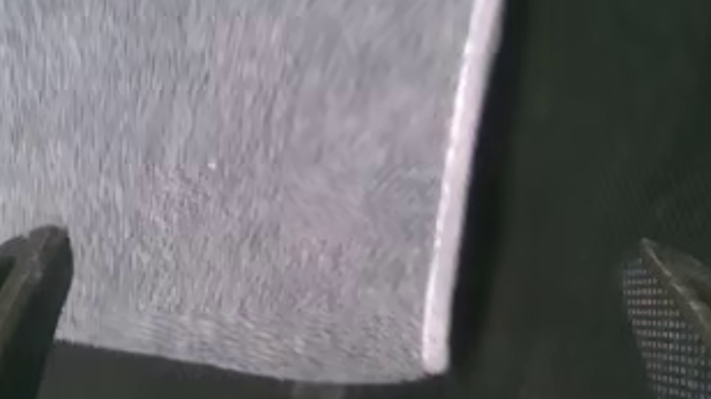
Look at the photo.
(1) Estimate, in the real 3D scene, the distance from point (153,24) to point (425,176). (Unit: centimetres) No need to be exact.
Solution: 8 cm
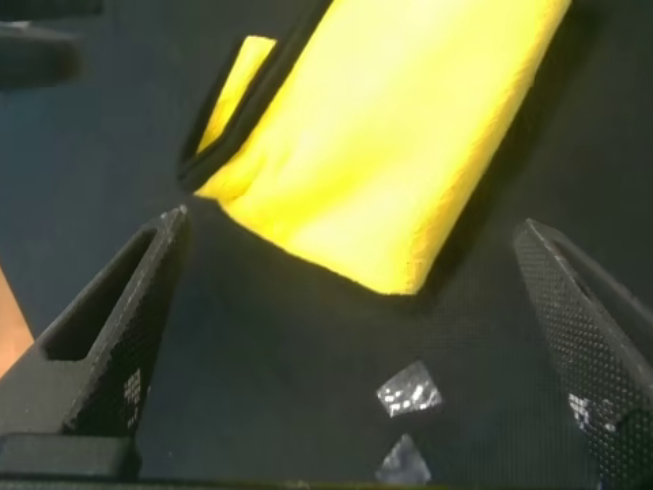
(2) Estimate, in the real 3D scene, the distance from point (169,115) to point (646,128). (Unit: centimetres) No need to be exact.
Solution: 29 cm
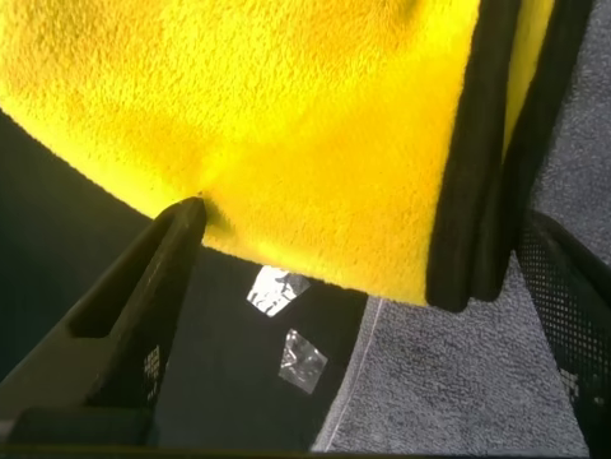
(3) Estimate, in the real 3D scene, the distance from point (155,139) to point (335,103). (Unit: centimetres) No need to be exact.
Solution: 6 cm
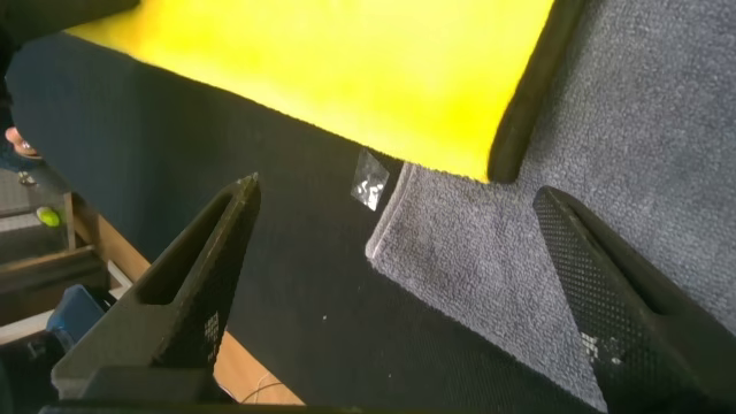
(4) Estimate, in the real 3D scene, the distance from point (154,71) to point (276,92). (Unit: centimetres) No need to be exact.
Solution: 16 cm
